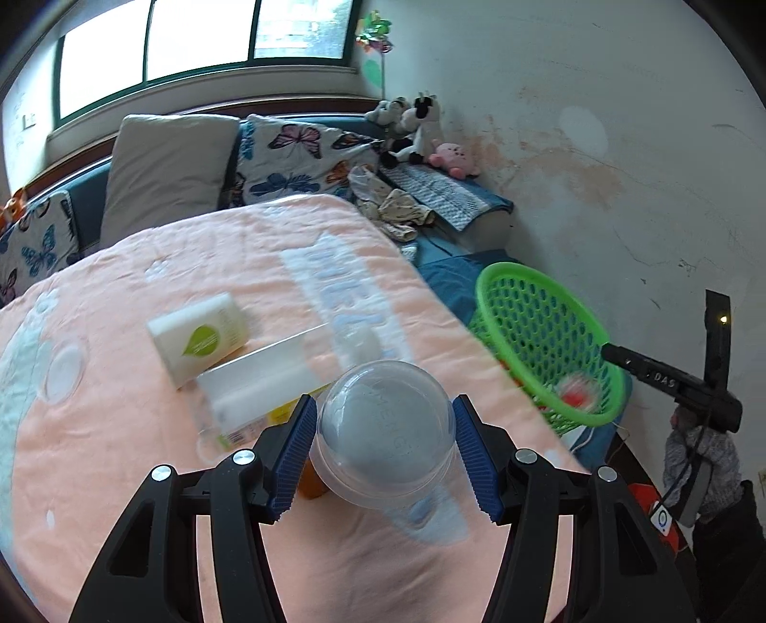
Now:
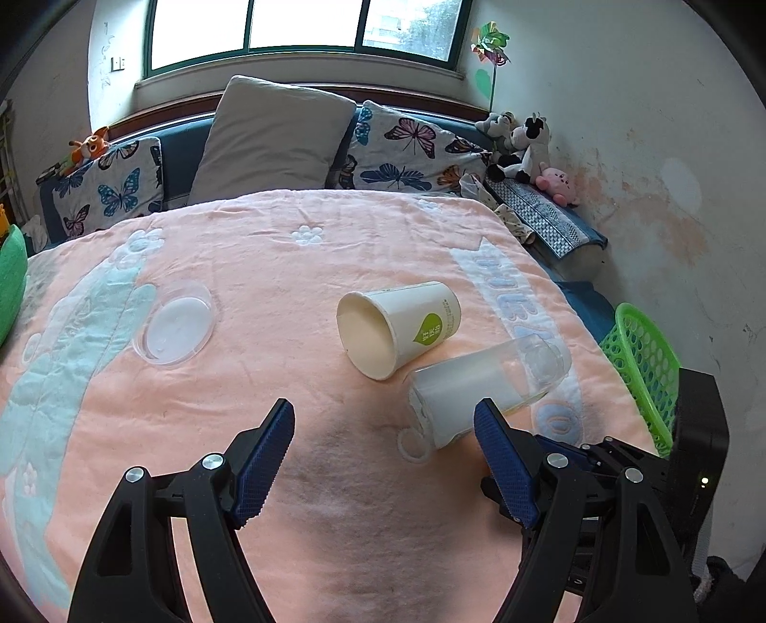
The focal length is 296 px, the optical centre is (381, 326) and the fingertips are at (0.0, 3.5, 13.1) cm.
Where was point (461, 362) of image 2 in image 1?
[239, 365]
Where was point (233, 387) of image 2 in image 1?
[93, 414]
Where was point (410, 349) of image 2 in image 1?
[184, 362]
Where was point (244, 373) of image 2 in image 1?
[99, 401]
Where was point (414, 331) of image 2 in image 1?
[183, 346]
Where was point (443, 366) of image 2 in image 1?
[216, 373]
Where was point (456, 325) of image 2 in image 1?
[243, 329]
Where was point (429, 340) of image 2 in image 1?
[205, 350]
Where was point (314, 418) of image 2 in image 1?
[138, 431]
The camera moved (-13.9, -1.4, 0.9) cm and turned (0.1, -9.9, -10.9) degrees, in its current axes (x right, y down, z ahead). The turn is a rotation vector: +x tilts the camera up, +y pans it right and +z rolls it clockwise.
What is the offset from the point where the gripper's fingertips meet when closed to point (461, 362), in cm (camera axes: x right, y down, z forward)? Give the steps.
Same point in image 1: (239, 365)
Lens distortion: too large to triangulate
Depth ~ 21.2 cm
Right of the camera ~ 5.9 cm
Down from the camera ~ 2.6 cm
From the fingertips = (right, down, depth) - fingertips = (5.9, 2.6, 21.2) - (0.0, 3.5, 13.1) = (5.9, -0.9, 8.1) cm
Between the fingers? no
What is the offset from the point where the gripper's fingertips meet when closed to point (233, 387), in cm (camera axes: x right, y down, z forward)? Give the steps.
Same point in image 1: (93, 414)
Lens distortion: too large to triangulate
Depth ~ 20.7 cm
Right of the camera ~ -11.6 cm
Down from the camera ~ 4.8 cm
From the fingertips = (right, down, depth) - fingertips = (-11.6, 4.8, 20.7) - (0.0, 3.5, 13.1) = (-11.6, 1.3, 7.6) cm
Between the fingers? no
